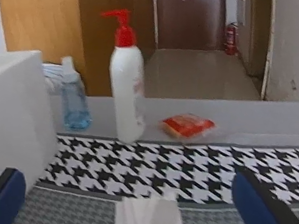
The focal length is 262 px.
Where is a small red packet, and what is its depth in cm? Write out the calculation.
Position in the image: (187, 126)
Endpoints: (162, 126), (214, 126)
Apparent size = 214 - 162 = 52 px
Physical size ~ 8.4 cm
Depth = focal length * physical size / apparent size = 262 * 8.4 / 52 = 42.3 cm
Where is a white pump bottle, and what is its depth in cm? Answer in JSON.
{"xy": [128, 89], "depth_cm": 36.8}
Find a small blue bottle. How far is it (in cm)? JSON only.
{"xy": [74, 101], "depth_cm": 43.7}
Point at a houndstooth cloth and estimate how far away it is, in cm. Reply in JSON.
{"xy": [170, 165], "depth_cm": 34.8}
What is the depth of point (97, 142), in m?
0.41
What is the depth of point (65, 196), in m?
0.31
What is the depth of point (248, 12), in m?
2.63
